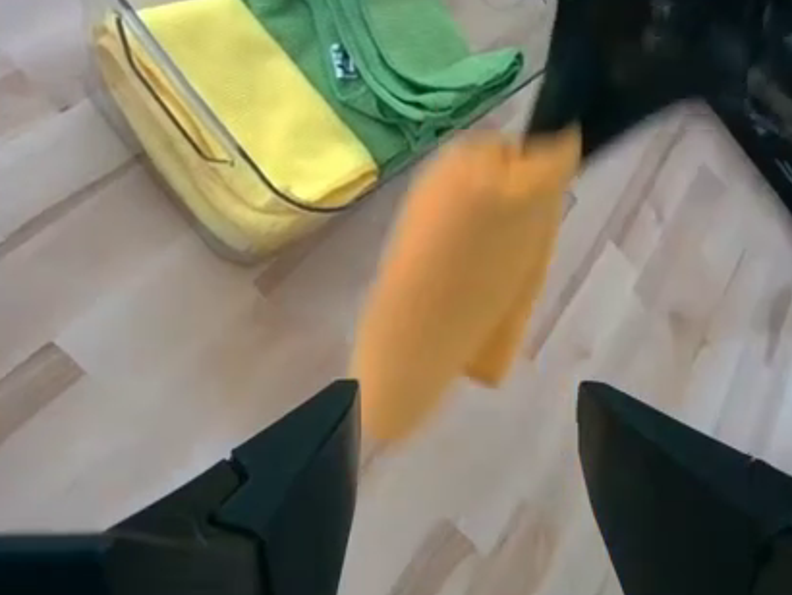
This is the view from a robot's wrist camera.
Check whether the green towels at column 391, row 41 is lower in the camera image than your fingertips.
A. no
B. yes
A
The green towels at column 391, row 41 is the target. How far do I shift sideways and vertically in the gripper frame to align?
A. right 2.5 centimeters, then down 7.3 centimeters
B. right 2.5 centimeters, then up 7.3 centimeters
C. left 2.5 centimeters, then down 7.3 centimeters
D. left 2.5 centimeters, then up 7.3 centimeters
D
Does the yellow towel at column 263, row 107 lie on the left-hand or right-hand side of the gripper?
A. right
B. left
B
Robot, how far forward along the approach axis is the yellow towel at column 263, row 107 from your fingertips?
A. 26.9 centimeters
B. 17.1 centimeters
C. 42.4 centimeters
A
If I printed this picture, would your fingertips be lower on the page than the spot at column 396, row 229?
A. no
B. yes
B
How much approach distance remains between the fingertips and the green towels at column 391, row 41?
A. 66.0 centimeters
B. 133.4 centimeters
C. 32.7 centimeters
C
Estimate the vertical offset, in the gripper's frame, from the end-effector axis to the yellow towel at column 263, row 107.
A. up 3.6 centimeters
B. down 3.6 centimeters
A
